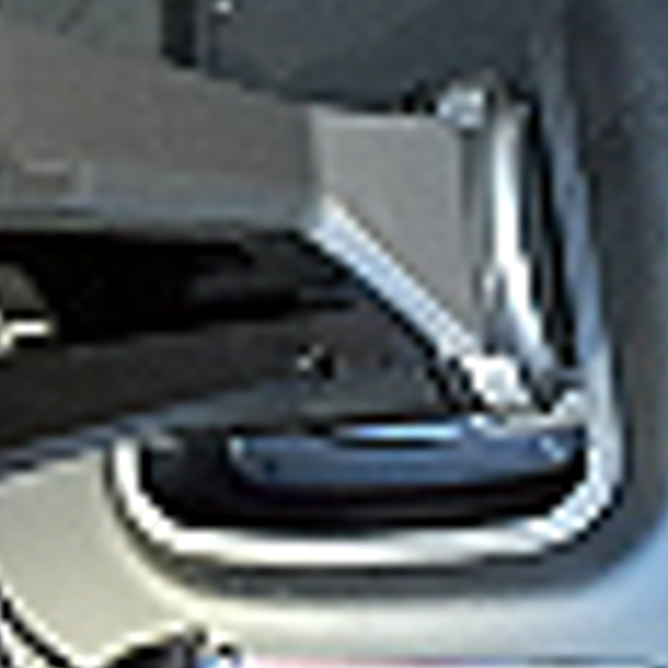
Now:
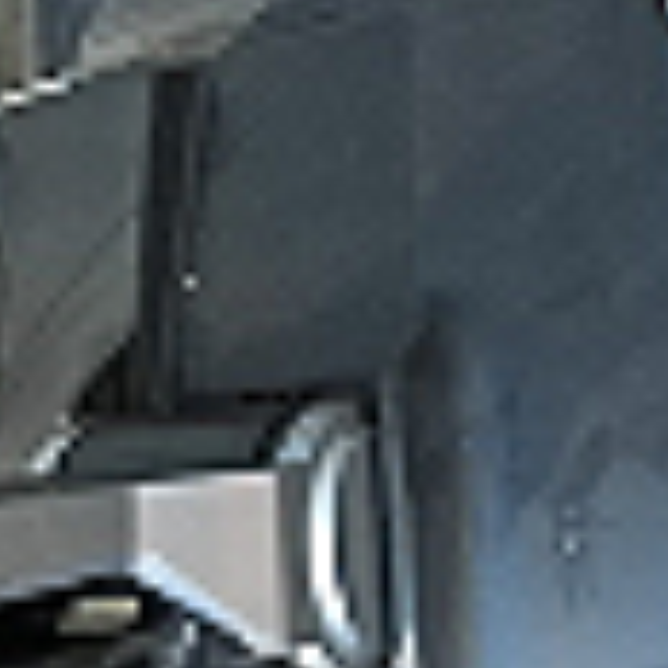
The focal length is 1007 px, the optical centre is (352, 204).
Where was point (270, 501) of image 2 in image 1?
[452, 155]
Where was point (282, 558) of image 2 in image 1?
[462, 234]
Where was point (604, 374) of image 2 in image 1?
out of view
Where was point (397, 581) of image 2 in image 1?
[575, 291]
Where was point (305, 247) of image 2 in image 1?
out of view
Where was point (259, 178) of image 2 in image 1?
out of view
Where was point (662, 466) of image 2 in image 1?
out of view
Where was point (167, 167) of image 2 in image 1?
out of view
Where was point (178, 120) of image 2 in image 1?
out of view
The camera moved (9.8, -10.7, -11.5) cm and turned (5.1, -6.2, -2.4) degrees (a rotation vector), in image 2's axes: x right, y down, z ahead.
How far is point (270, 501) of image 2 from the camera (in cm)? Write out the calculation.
Same point in image 1: (452, 155)
Lens distortion: small
With the camera's turn undone = (452, 155) rotated by (-5.1, 6.2, 2.4) degrees = (564, 251)
Disparity in x = 564 - 270 = 294 px
Pixels from centre = 564 - 352 = 212 px
Depth = (focal length * move right - pixels from centre * move ahead) / disparity = (1007 * 9.8 - 212 * (-11.5)) / 294 = (9868.6 - (-2438)) / 294 = 12306.6 / 294 = 41.9 cm
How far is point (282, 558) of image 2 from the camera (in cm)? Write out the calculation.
Same point in image 1: (462, 234)
Lens distortion: small
With the camera's turn undone = (462, 234) rotated by (-5.1, 6.2, 2.4) degrees = (572, 333)
Disparity in x = 572 - 282 = 290 px
Pixels from centre = 572 - 352 = 220 px
Depth = (focal length * move right - pixels from centre * move ahead) / disparity = (1007 * 9.8 - 220 * (-11.5)) / 290 = (9868.6 - (-2530)) / 290 = 12398.6 / 290 = 42.8 cm
